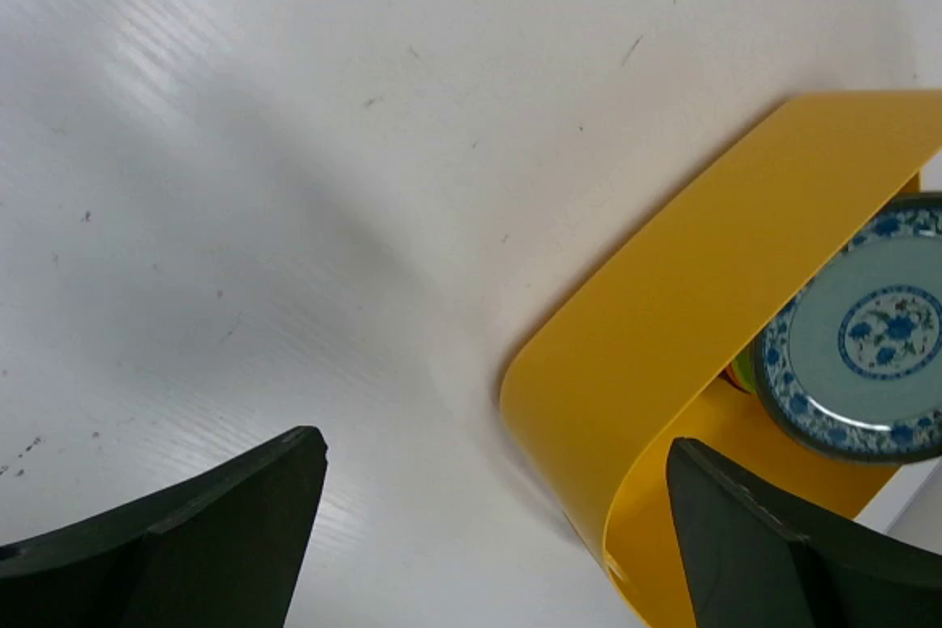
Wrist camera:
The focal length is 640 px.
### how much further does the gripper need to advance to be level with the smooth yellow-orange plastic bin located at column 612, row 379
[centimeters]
9.2 cm

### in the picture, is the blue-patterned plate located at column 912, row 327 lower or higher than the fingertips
higher

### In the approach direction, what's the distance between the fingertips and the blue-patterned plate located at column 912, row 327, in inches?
6.0 in

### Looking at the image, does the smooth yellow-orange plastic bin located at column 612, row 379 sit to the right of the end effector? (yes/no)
yes

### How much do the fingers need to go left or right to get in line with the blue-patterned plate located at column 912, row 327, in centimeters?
right 21.4 cm

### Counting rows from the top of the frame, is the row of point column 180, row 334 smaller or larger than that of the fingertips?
smaller

